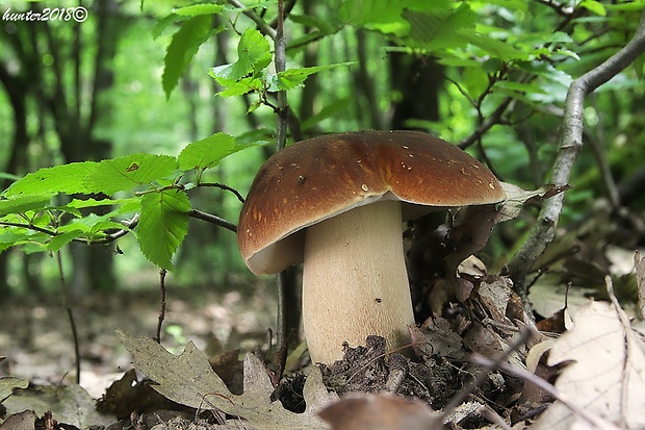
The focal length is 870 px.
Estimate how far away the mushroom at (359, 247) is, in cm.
43.5
